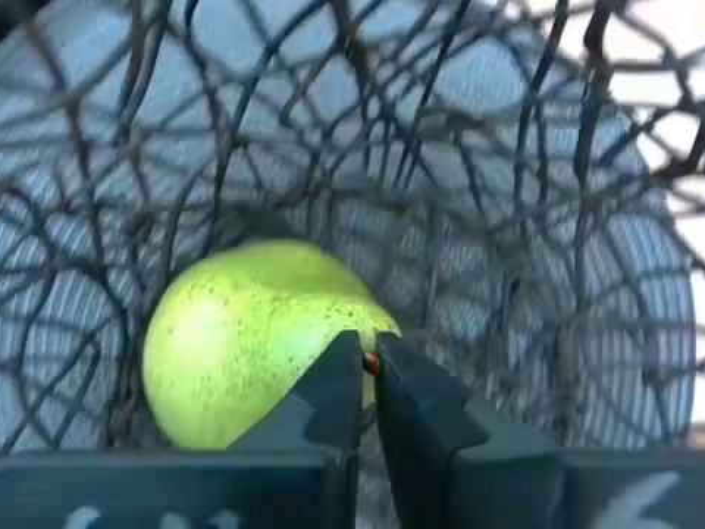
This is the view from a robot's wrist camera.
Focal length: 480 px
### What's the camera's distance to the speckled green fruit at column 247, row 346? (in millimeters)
118

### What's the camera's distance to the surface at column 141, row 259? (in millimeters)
210

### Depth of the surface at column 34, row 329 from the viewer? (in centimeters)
21

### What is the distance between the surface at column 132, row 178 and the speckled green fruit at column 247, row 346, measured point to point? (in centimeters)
13

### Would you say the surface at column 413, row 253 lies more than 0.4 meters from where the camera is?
no

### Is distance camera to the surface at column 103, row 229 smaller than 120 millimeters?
no

